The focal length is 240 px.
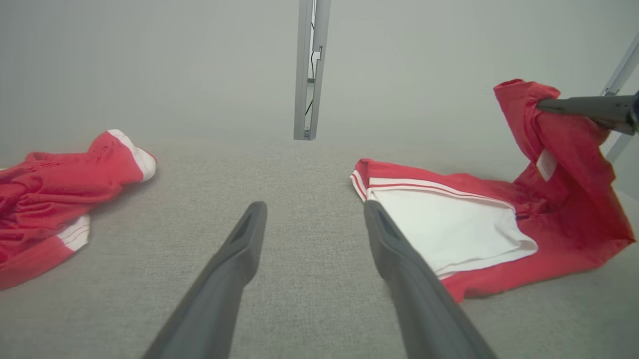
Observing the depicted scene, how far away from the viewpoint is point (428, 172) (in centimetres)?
29.9

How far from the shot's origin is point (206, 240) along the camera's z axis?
0.715 feet

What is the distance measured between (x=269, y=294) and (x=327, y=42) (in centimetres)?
64.3

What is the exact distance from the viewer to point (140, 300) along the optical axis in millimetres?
170

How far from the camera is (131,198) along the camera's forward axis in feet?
0.837

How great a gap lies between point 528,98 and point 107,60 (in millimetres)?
839

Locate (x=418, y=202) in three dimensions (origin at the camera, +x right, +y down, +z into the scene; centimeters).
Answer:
(10.5, 1.3, 26.0)

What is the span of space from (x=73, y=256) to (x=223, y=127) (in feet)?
1.885

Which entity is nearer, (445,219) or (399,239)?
(399,239)

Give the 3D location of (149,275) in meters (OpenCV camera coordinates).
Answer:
(-0.130, 0.066, 0.185)

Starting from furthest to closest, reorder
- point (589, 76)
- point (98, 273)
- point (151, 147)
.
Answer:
1. point (589, 76)
2. point (151, 147)
3. point (98, 273)

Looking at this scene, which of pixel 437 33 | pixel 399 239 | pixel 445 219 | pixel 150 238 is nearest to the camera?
pixel 399 239

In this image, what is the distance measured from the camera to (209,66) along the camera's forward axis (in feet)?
2.020

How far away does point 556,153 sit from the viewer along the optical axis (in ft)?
0.795

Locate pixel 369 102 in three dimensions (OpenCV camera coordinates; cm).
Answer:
(14.9, -26.3, 73.0)

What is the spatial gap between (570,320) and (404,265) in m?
0.230

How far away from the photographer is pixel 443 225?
237 mm

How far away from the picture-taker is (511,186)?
11.86 inches

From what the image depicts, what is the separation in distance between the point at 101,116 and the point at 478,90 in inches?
43.00

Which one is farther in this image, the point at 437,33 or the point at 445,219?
the point at 437,33

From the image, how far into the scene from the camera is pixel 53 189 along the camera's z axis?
0.651 ft

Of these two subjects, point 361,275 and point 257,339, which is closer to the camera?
point 257,339

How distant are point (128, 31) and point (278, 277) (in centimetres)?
70.2
